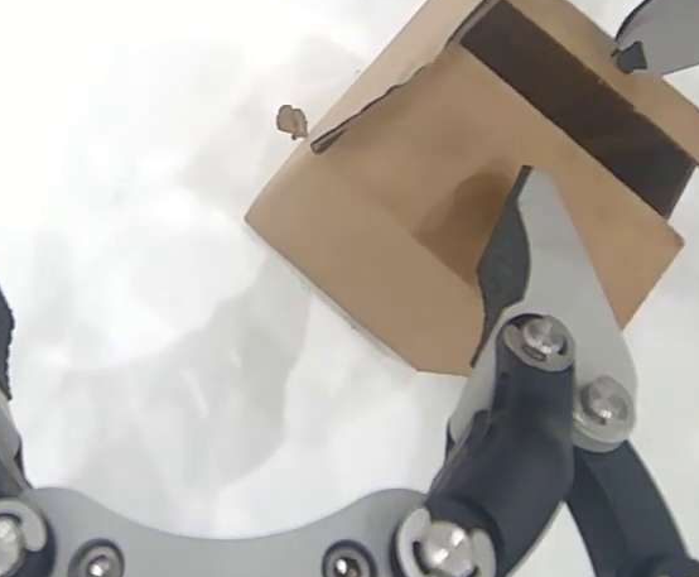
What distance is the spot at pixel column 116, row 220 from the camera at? Maybe 0.189 m.
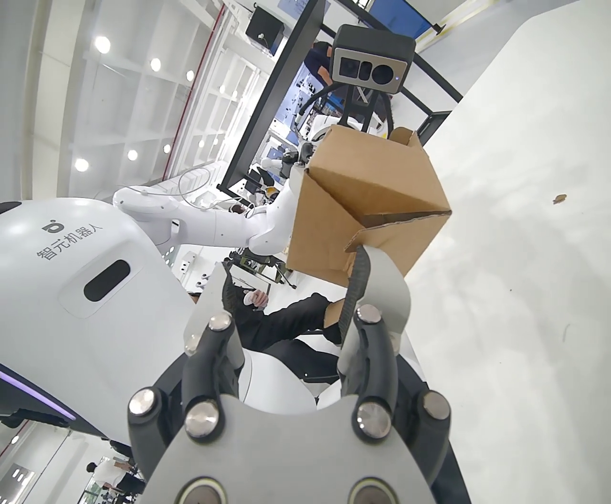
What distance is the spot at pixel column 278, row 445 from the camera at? Maybe 0.054 m.
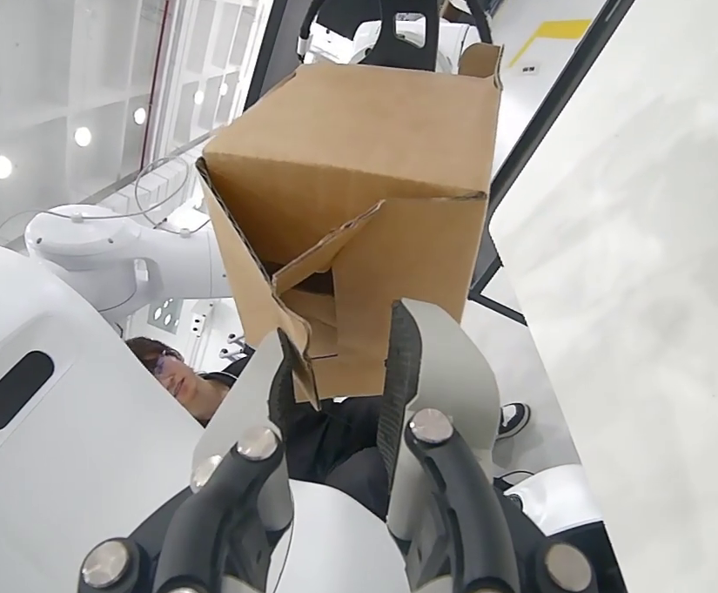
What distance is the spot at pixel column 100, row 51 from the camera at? Maybe 4.056 m.
